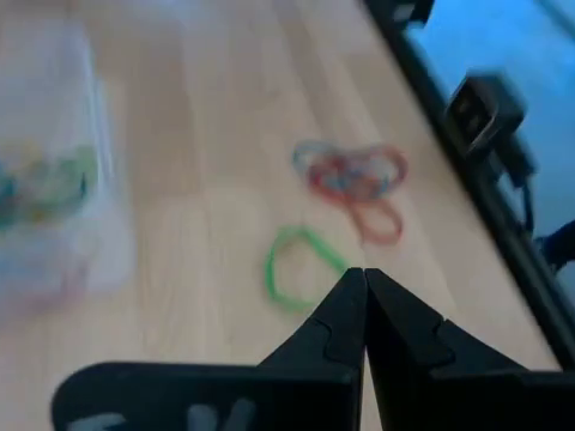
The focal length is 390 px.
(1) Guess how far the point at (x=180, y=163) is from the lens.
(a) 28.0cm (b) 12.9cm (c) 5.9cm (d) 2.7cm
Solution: a
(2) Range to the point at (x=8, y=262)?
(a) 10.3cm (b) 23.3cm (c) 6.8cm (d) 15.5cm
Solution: b
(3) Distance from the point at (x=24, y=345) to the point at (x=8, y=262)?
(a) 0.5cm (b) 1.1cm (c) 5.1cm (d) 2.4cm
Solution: c
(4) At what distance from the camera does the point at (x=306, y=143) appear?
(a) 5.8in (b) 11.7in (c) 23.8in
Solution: b
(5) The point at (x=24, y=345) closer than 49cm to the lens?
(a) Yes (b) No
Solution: a
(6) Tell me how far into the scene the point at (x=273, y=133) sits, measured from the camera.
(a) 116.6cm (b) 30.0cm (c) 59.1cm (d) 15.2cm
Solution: b
